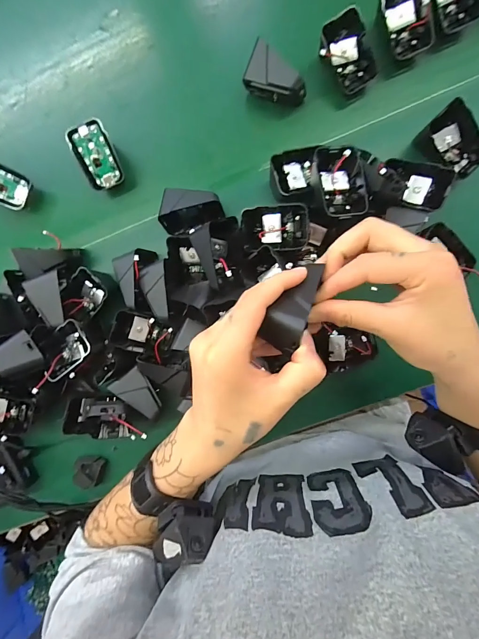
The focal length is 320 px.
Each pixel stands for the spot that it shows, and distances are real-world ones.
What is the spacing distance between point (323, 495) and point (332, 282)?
171 mm

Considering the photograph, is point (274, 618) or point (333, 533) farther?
point (333, 533)

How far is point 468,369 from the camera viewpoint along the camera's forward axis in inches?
8.55

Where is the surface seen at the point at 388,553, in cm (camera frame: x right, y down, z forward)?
(9.0, 14.1, 19.2)

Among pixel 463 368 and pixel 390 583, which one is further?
pixel 463 368

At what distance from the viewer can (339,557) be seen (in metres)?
0.203

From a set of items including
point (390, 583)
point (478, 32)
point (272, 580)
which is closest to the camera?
point (390, 583)

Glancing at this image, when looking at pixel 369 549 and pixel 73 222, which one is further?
pixel 73 222

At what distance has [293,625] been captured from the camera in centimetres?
17.2

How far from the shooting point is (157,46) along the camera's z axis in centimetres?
38.1

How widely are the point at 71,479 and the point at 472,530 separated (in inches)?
16.16

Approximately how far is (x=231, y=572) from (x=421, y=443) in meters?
0.178

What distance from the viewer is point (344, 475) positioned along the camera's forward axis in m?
0.274

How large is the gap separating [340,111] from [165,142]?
213mm

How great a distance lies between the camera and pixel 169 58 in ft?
1.254

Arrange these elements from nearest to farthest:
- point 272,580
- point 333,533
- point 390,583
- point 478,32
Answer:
point 390,583, point 272,580, point 333,533, point 478,32

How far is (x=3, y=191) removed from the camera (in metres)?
0.386

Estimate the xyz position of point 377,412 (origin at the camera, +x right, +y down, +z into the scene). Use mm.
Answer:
(191, 129, 439)

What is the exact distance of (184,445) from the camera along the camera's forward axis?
242mm

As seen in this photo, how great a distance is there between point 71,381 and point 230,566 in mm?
276

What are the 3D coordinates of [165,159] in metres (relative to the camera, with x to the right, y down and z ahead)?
(-0.094, -0.203, 0.405)

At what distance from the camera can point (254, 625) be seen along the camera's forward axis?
0.176 m

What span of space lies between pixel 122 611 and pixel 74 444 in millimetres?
221
